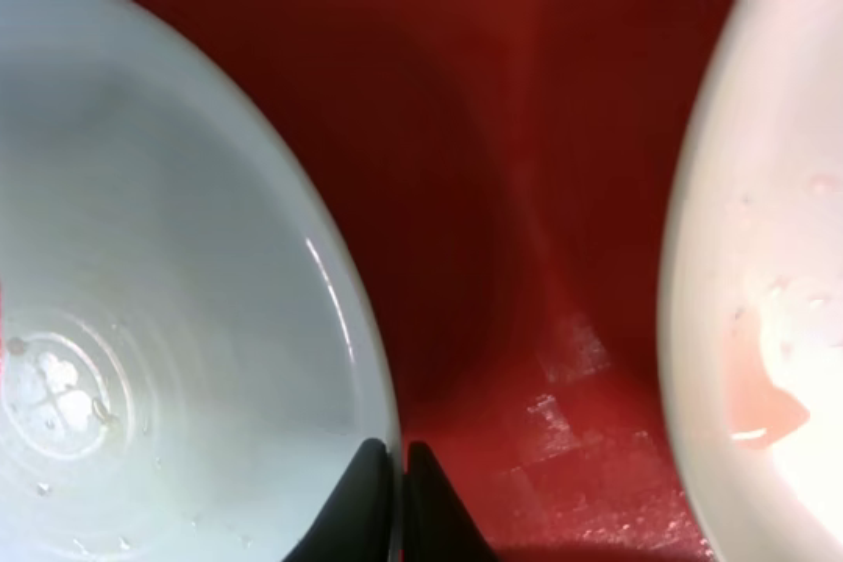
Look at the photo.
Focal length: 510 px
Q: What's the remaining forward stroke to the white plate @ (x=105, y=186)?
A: approx. 1.5 inches
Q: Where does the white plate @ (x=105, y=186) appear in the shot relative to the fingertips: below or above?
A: above
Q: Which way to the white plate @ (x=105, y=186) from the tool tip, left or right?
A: left
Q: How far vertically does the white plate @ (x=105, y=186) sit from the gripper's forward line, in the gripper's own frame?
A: 1.7 inches up
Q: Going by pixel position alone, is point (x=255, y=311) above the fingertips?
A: yes
